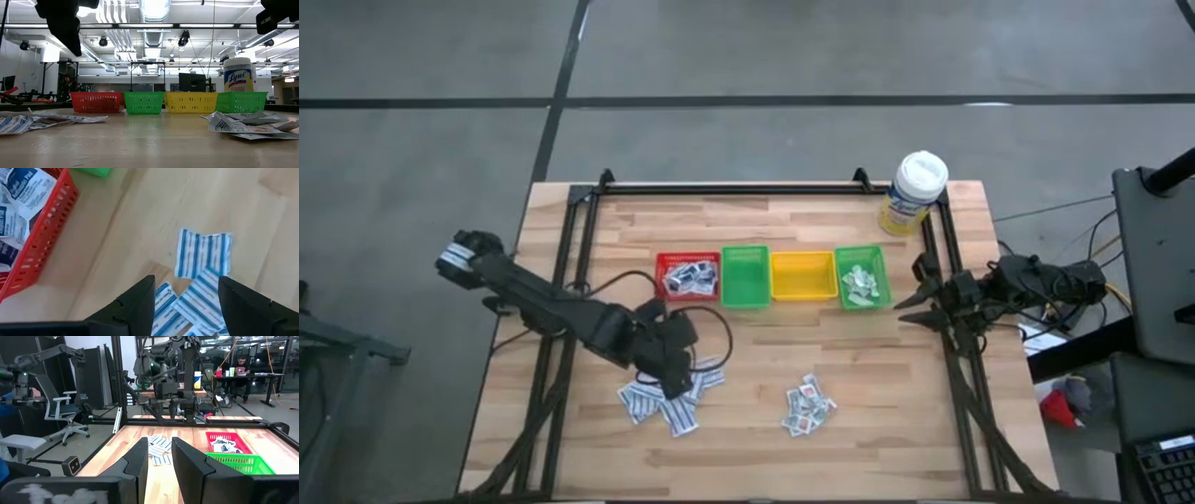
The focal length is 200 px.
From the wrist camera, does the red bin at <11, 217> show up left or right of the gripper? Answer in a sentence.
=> The answer is left.
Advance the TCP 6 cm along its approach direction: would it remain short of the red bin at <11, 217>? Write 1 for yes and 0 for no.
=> 1
